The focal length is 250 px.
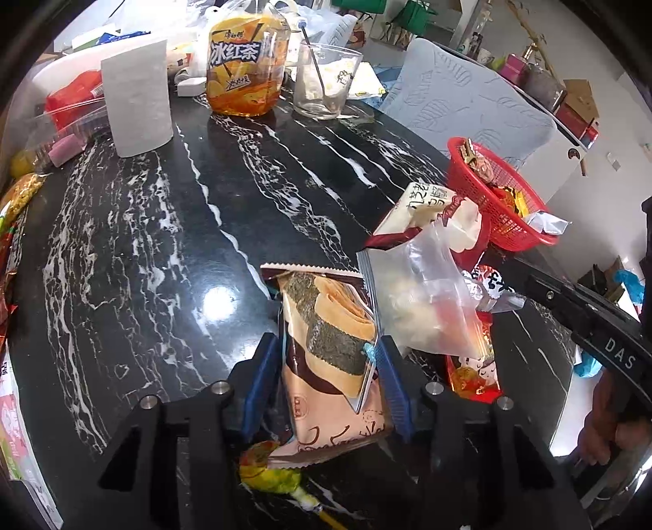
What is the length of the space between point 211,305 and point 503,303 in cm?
18.6

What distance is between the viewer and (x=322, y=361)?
4.11 inches

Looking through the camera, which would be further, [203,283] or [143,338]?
[203,283]

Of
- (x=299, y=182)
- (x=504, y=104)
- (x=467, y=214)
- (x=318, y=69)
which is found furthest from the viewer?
(x=504, y=104)

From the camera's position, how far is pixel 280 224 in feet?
0.60

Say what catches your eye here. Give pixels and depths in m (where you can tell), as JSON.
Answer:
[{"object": "spoon", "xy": [330, 103], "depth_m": 0.287}, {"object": "clear plastic bag", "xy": [424, 302]}, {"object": "seaweed-roll snack pack", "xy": [330, 351], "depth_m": 0.108}, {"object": "black marble table", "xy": [163, 245], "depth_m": 0.153}, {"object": "paper roll", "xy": [137, 98]}, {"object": "iced tea bottle", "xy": [245, 61]}]

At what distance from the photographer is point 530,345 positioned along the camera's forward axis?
0.18 m

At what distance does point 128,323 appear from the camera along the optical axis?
118mm

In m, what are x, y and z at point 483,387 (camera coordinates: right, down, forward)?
(0.104, 0.073, 0.129)

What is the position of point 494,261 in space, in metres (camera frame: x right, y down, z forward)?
(0.179, -0.015, 0.222)

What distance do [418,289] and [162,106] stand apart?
0.992 feet

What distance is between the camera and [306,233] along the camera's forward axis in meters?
0.18

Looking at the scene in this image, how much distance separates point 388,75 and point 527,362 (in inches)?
29.75

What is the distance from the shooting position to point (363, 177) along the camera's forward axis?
0.24 metres

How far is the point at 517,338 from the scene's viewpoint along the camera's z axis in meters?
0.18

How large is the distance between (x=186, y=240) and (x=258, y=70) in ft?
0.74

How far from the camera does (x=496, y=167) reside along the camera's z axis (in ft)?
0.89

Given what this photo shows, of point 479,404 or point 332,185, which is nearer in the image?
point 479,404
